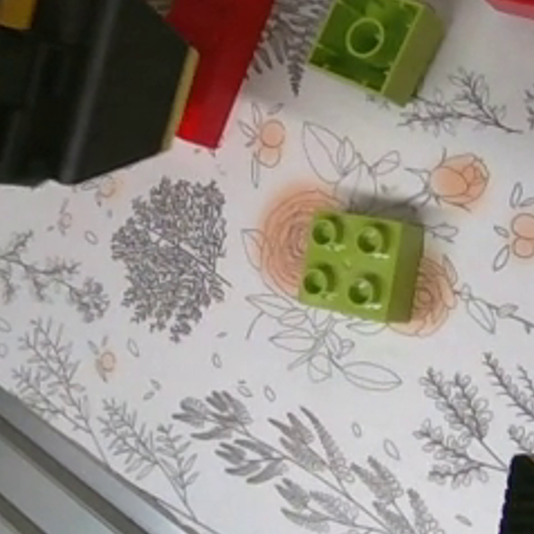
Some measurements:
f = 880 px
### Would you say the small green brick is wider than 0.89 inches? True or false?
true

